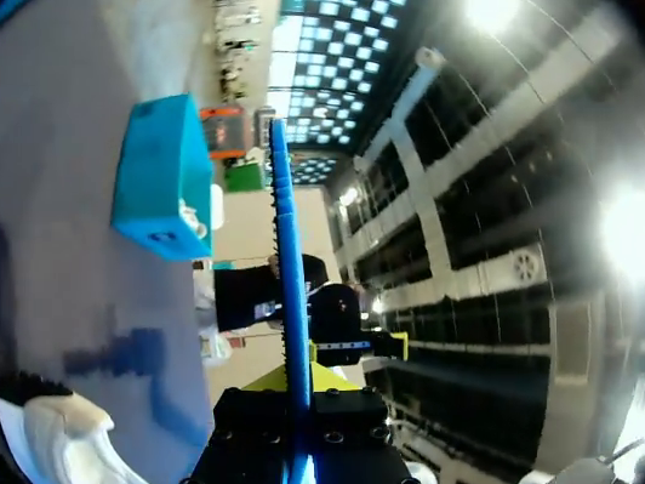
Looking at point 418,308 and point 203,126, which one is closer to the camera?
point 203,126

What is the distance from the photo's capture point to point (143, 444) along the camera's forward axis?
265 mm

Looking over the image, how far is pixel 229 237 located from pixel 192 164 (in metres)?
1.94

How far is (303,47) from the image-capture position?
205.64 inches

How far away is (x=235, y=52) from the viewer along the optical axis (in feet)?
16.32

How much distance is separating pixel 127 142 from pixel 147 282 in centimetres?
31.5

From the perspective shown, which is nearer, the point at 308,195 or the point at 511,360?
the point at 308,195

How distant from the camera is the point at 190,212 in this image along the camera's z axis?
0.57m

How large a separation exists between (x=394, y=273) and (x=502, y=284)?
341.1 cm

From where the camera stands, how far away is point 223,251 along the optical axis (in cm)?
245.9

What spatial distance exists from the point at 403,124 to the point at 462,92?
7.016 feet

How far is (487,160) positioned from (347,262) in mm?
5720

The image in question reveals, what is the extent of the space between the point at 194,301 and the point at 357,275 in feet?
26.68

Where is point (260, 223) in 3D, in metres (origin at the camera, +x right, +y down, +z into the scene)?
(-0.665, -0.200, 2.688)

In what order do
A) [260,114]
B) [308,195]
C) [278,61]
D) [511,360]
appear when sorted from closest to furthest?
[308,195] < [260,114] < [511,360] < [278,61]

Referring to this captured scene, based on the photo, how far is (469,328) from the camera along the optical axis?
5.09 metres

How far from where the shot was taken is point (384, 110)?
724.0cm

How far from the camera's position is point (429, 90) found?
5.70m

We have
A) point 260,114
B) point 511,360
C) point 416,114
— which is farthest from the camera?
point 416,114

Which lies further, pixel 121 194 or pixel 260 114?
pixel 260 114

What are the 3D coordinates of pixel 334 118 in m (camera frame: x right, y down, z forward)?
(0.424, -3.962, 7.533)

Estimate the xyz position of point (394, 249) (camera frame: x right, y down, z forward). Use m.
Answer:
(2.133, 0.190, 7.377)

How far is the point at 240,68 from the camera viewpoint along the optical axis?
5.36 meters
